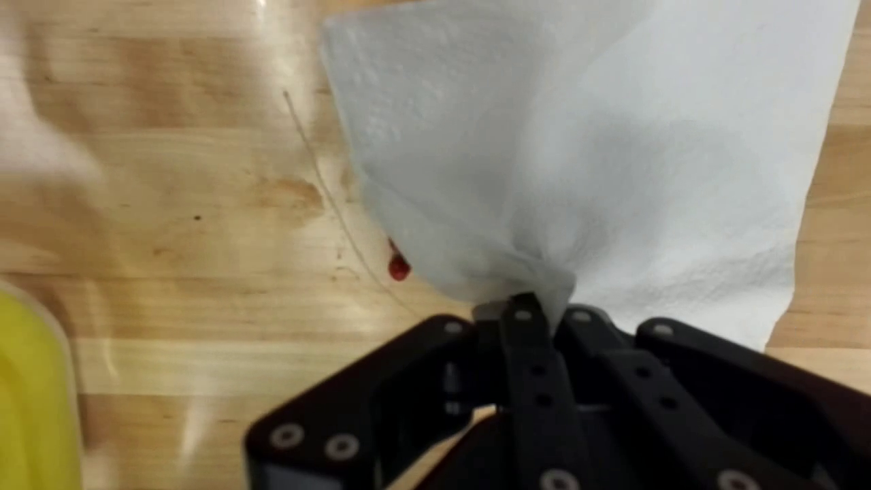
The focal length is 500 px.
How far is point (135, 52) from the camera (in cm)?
14.8
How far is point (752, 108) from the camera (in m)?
0.145
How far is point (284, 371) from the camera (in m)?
0.193
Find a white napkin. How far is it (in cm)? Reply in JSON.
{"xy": [585, 133], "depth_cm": 14.9}
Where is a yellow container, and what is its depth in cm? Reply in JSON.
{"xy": [41, 443], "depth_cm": 17.0}
